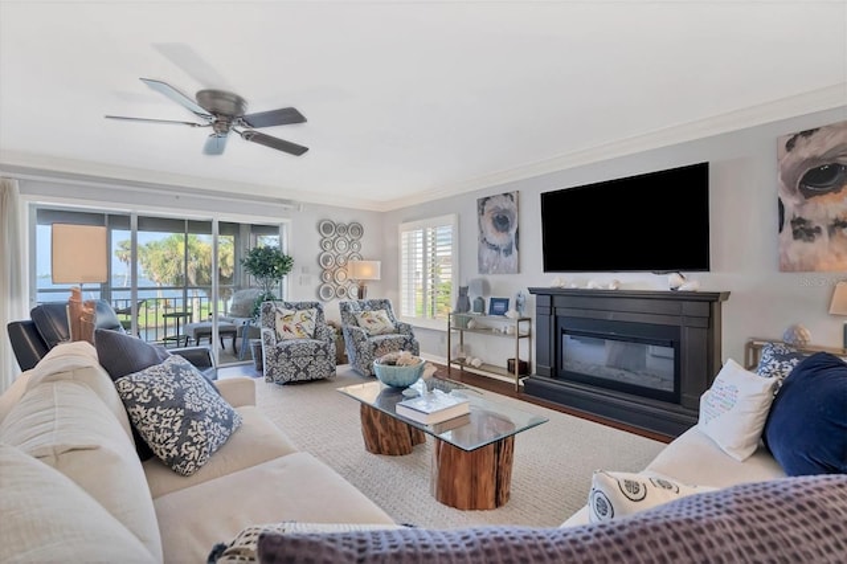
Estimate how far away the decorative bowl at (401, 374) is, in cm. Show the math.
Opposite edges: (373, 368), (424, 368)
True size ≈ 33.5 cm
Size in the image = 424 - 373 = 51 px
Focal length ≈ 400 px
Distance = focal length · true size / size in the image = 400 · 33.5 / 51 = 262.7 cm
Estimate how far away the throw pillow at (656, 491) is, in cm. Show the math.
Opposite edges: (588, 512), (715, 488)
True size ≈ 26.5 cm
Size in the image = √((715 - 588)² + (512 - 488)²) = 129 px
Distance = focal length · true size / size in the image = 400 · 26.5 / 129 = 82.2 cm
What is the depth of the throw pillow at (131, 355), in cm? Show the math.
Opposite edges: (97, 354), (169, 354)
True size ≈ 31.1 cm
Size in the image = 169 - 97 = 72 px
Distance = focal length · true size / size in the image = 400 · 31.1 / 72 = 172.8 cm
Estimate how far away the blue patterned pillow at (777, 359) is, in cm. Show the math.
Opposite edges: (762, 344), (804, 358)
True size ≈ 21.0 cm
Size in the image = √((804 - 762)² + (358 - 344)²) = 44 px
Distance = focal length · true size / size in the image = 400 · 21.0 / 44 = 190.9 cm
